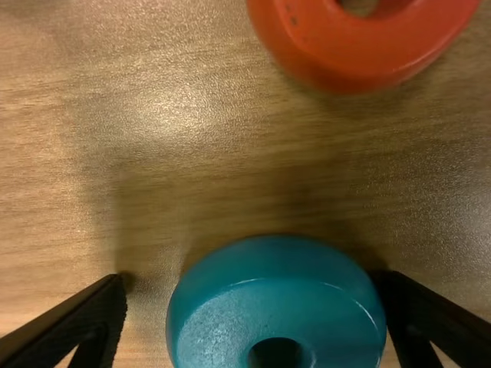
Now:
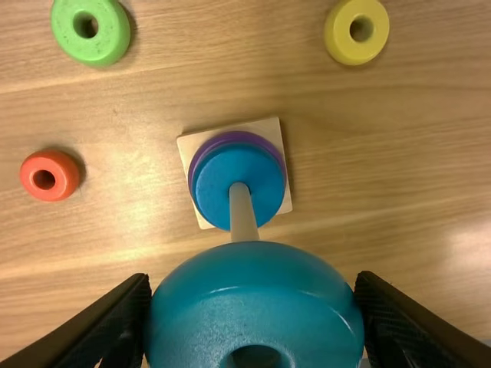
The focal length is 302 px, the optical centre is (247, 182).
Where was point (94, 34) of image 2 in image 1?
out of view
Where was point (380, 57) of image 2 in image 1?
out of view
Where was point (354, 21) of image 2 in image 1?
out of view
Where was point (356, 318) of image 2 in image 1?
on the gripper
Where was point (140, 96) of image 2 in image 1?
out of view
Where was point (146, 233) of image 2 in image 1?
out of view
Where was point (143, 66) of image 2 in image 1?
out of view
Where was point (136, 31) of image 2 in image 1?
out of view
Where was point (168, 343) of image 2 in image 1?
moved
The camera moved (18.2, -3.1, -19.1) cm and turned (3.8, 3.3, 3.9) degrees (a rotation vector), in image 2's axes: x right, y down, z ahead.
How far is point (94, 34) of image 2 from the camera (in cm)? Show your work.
Match in image 1: out of view, so can't triangulate
Estimated depth ≈ 22.7 cm
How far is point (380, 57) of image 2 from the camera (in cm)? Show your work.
Match in image 1: out of view, so can't triangulate
Estimated depth ≈ 24.8 cm
